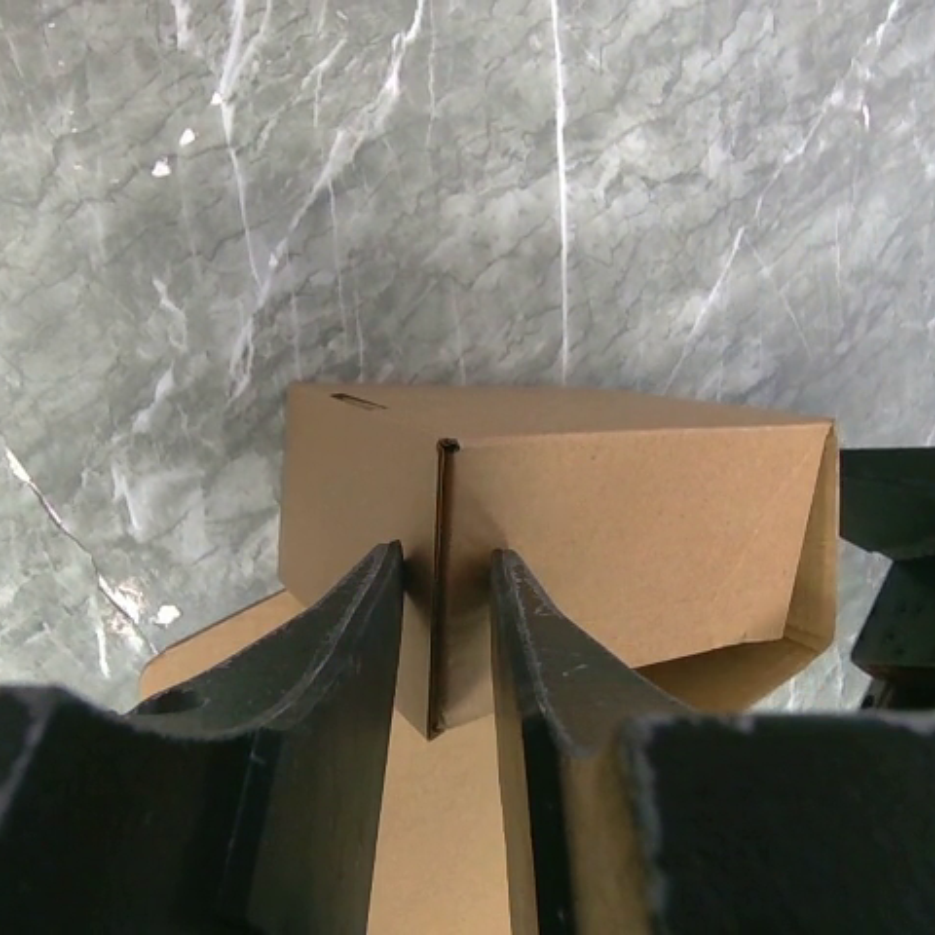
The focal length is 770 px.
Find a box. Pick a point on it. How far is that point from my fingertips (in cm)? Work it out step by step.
Where the fingertips would meet: pixel (444, 563), depth ≈ 14.9 cm
Box: pixel (674, 521), depth ≈ 17.1 cm
Ahead = object depth - fingertip depth = 17.1 - 14.9 = 2.2 cm
Right of the fingertips ≈ 5.1 cm
Down from the fingertips ≈ -0.7 cm
Total distance = √(ahead² + right² + down²) = √(2.2² + 5.1² + (-0.7)²) = 5.6 cm
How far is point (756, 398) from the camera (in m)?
0.316
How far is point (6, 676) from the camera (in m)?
0.201
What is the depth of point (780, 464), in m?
0.184
